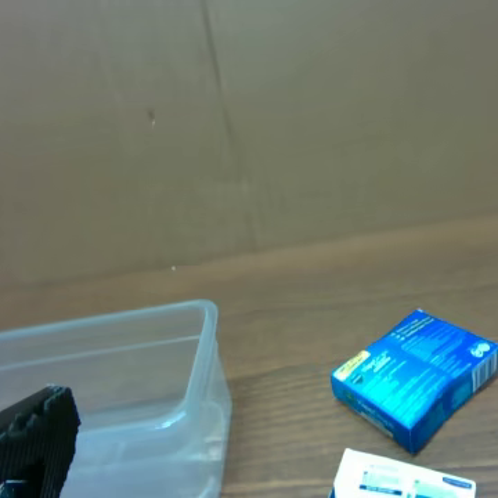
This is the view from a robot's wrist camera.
Q1. With x increasing rightward, is the step dx from the image centre to the blue box at column 412, row 378 positive?
A1. yes

Q2. To move the container at column 136, row 358 toward the frame edge it is already nearest, should the wrist yaw right or left?
A2. right

